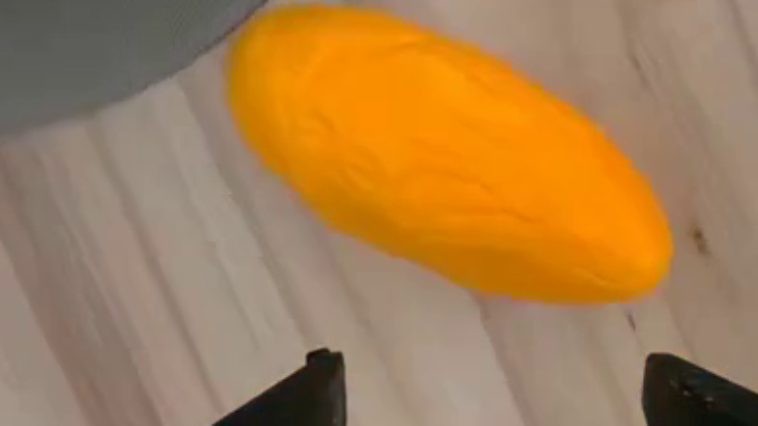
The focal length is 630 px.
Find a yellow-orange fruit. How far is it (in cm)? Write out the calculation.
Location: (449, 160)
Endpoints: (229, 59), (671, 256)
Size in pixels = √((671 − 229)² + (256 − 59)²) = 484 px
Physical size ≈ 10.8 cm
Depth = focal length × physical size / size in pixels = 630 × 10.8 / 484 = 14.1 cm
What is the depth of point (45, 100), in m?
0.201
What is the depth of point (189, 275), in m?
0.203
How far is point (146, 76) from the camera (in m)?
0.194
